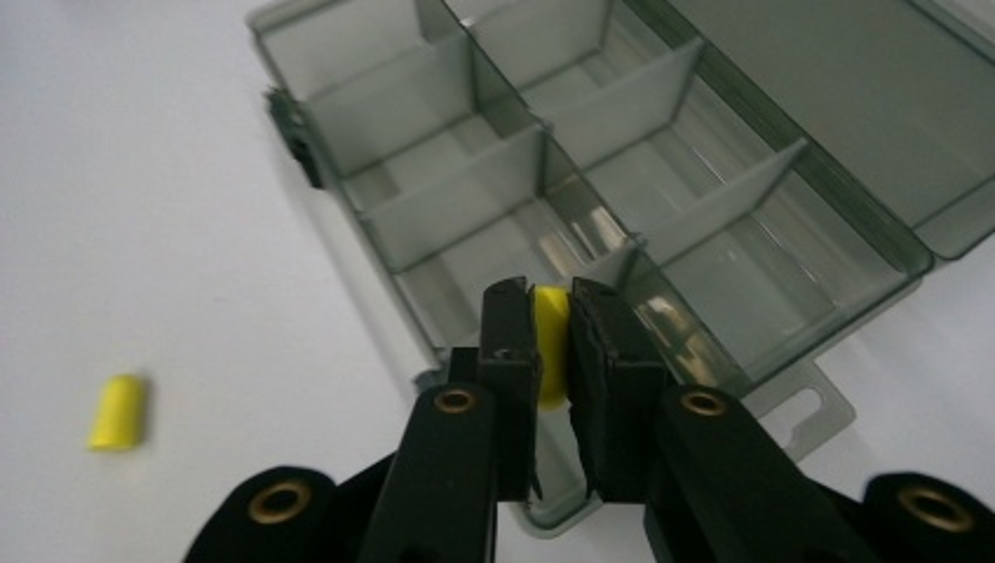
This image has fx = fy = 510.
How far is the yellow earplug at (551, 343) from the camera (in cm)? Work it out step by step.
Real size ≈ 2.3 cm
Edges: (551, 287), (551, 409)
Size in pixels = 409 − 287 = 122 px
Depth = focal length × real size ÷ size in pixels = 510 × 2.3 ÷ 122 = 9.6 cm
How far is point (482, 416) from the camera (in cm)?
6.4
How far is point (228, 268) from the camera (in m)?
0.193
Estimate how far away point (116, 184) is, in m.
0.211
